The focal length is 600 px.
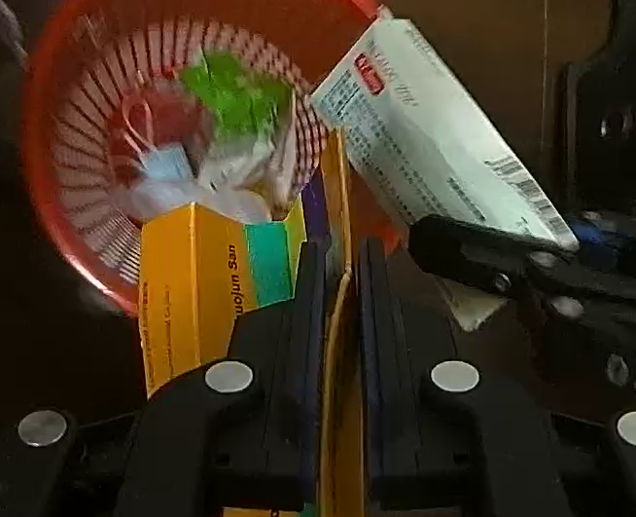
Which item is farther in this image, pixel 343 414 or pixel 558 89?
pixel 558 89

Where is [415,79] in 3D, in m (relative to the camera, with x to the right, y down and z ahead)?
(0.032, -0.058, 0.189)

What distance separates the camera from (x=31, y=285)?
26.25 inches

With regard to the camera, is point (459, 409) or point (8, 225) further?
point (8, 225)

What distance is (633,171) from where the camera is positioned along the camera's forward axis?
0.657 m

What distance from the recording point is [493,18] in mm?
794

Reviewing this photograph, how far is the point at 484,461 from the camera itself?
0.069 metres

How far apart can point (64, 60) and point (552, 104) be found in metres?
0.747

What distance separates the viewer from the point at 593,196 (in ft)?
2.414

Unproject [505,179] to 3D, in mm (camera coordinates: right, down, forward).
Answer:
(58, -23, 180)

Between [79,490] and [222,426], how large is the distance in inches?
0.86

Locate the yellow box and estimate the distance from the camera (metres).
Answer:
[197,294], 0.129 metres

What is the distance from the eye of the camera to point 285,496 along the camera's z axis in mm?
74

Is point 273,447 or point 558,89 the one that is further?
point 558,89

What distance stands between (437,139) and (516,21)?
73.8 centimetres

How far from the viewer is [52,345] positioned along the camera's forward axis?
26.64 inches

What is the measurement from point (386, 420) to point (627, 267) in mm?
135

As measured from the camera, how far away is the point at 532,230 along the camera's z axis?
0.177m
